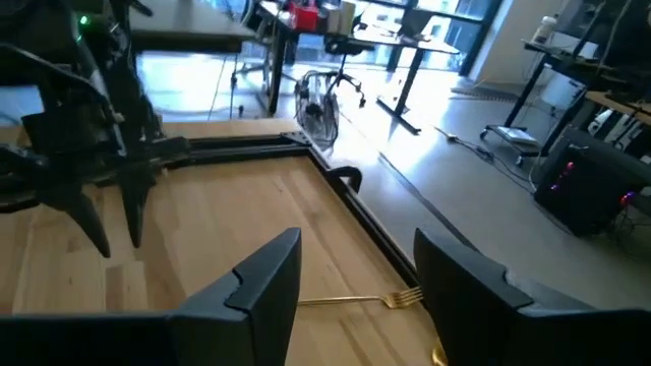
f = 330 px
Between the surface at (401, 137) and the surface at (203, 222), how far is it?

2.75 m

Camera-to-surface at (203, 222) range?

0.55 m

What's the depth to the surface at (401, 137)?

3.11 m

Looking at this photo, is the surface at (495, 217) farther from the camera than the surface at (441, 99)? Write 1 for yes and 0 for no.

0

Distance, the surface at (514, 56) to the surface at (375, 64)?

2.23 m

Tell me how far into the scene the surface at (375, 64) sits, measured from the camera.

4.42 m

